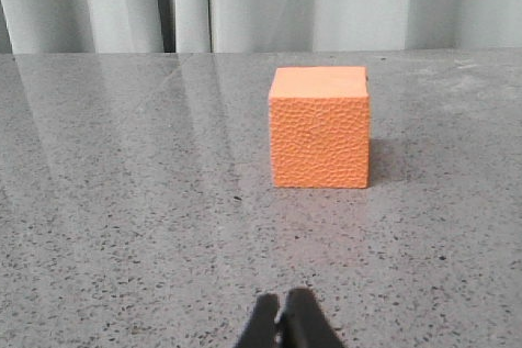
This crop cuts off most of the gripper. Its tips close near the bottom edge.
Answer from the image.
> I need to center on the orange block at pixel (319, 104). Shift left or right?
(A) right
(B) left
A
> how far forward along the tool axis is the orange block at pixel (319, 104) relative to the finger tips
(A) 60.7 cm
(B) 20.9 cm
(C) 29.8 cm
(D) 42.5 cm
B
